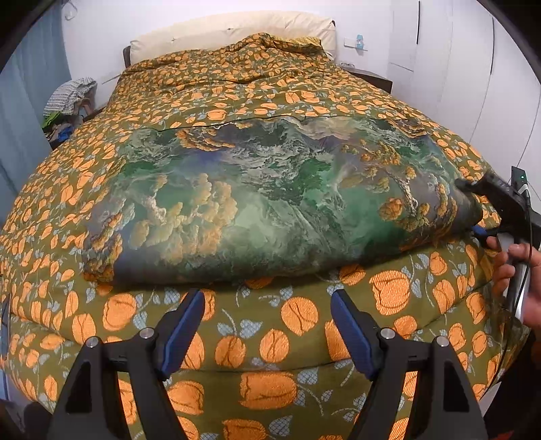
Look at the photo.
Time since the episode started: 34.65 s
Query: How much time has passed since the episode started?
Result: 34.65 s
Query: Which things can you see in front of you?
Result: You can see a bed with an orange-and-green patterned cover, a dark green patterned cloth, a curtain, white doors, a hand holding a black device, and two black gripper fingers.
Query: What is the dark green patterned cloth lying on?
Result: It is lying on the bed, on top of the orange-and-green patterned cover.
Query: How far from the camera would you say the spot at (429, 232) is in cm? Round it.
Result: The z-distance from the camera to the spot at (429, 232) is 18 cm.
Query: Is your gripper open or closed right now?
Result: Your gripper is open, with its two black fingers apart.
